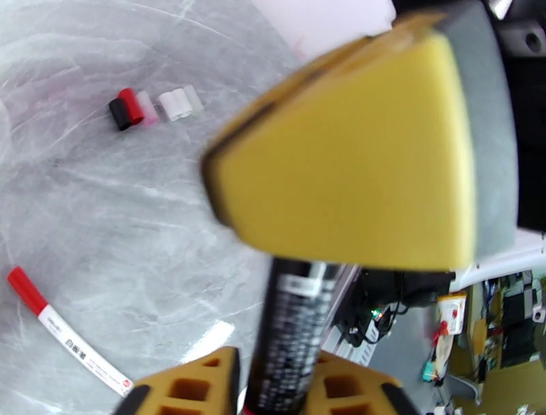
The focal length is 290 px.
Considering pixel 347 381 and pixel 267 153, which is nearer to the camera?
pixel 267 153

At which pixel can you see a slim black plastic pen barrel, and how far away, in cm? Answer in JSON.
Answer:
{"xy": [294, 321], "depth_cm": 5.3}

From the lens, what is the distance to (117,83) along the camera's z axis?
0.248m

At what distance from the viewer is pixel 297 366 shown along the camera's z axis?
55mm

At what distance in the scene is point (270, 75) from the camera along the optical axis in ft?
1.423

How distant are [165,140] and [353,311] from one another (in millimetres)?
329

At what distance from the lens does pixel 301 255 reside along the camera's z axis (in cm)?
4.1

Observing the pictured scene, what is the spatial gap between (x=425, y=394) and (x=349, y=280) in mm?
454

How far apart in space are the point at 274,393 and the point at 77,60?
13.16 inches

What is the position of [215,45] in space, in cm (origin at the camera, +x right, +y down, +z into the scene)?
(-7.8, -25.5, 36.8)

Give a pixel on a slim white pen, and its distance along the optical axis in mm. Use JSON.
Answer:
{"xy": [74, 345], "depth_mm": 152}

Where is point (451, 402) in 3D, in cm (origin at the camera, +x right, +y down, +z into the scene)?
(58.9, 59.5, 60.0)

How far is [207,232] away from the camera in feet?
0.911

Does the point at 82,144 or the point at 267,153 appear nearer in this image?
the point at 267,153

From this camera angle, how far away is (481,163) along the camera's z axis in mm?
32

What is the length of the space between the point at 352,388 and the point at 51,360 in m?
0.214

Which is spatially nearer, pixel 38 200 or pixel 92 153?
pixel 38 200

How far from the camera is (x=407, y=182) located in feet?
0.107

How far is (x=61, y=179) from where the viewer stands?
192 mm
